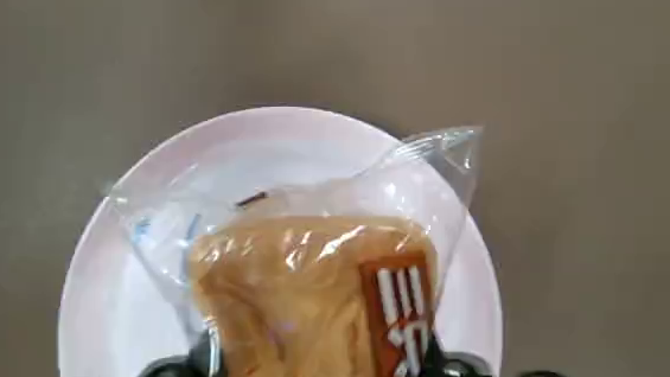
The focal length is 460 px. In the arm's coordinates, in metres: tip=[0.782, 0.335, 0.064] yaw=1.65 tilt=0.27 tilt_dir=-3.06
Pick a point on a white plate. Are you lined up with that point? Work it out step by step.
White plate: pixel (112, 289)
Spot straight below the gripper: (326, 321)
Offset right in the image ≈ -0.099 m
Offset up in the image ≈ 0.006 m
Image right, in the arm's axes = (cos(yaw), sin(yaw)) = (cos(1.65), sin(1.65)) = (-0.079, 0.997)
Image up, in the arm's axes = (-sin(yaw), cos(yaw)) = (-0.997, -0.079)
Move = offset right × image right + offset up × image up = -0.099 × (-0.079, 0.997) + 0.006 × (-0.997, -0.079) = (0.002, -0.099) m
Goal = tip + move = (0.782, 0.335) + (0.002, -0.099) = (0.784, 0.236) m
Length of the move = √(0.002² + (-0.099)²) = 0.099 m
Lined up (within 0.02 m)? 0.099 ≥ 0.02, so no
